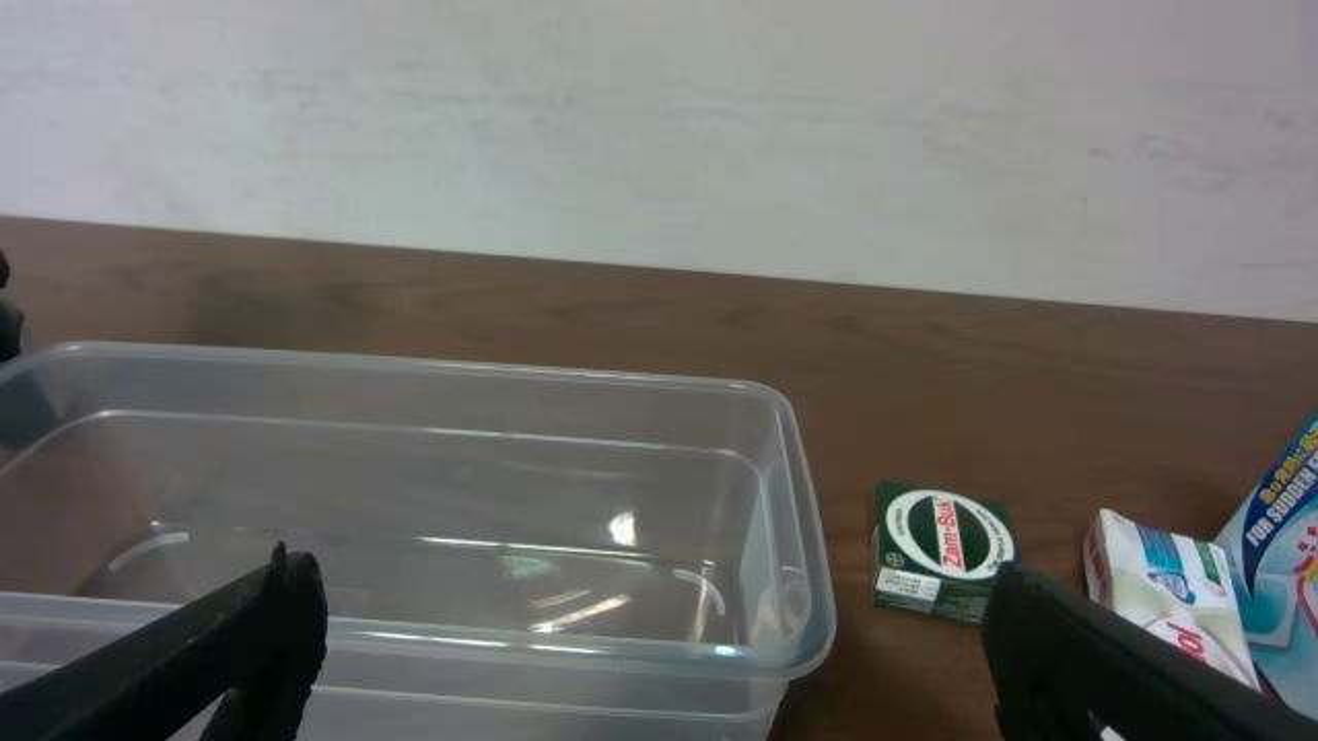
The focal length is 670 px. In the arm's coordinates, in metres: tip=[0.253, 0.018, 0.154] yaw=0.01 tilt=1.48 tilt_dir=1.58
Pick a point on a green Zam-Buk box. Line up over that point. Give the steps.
Green Zam-Buk box: at (944, 542)
Going straight down, the gripper lands: below the picture
Offset right in the picture: about 0.129 m
Offset up in the picture: about 0.156 m
Picture right, in the arm's axes = (cos(yaw), sin(yaw)) = (cos(0.01), sin(0.01)) = (1.000, 0.010)
Picture up, in the arm's axes = (-sin(yaw), cos(yaw)) = (-0.010, 1.000)
Move = offset right * picture right + offset up * picture up = 0.129 * (1.000, 0.010) + 0.156 * (-0.010, 1.000) = (0.127, 0.157) m
New position = tip + move = (0.253, 0.018) + (0.127, 0.157) = (0.380, 0.175) m
Distance to move = sqrt(0.127^2 + 0.157^2) = 0.202 m
Lined up before the move (within 0.02 m)? 0.202 >= 0.02, so no
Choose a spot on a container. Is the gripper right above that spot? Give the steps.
Container: at (557, 517)
Going straight down, the gripper lands: below the picture
Offset right in the picture: about -0.046 m
Offset up in the picture: about 0.167 m
Picture right, in the arm's axes = (cos(yaw), sin(yaw)) = (cos(0.01), sin(0.01)) = (1.000, 0.010)
Picture up, in the arm's axes = (-sin(yaw), cos(yaw)) = (-0.010, 1.000)
Move = offset right * picture right + offset up * picture up = -0.046 * (1.000, 0.010) + 0.167 * (-0.010, 1.000) = (-0.048, 0.167) m
New position = tip + move = (0.253, 0.018) + (-0.048, 0.167) = (0.205, 0.185) m
Distance to move = sqrt((-0.048)^2 + 0.167^2) = 0.174 m
Lined up (within 0.02 m)? 0.174 >= 0.02, so no
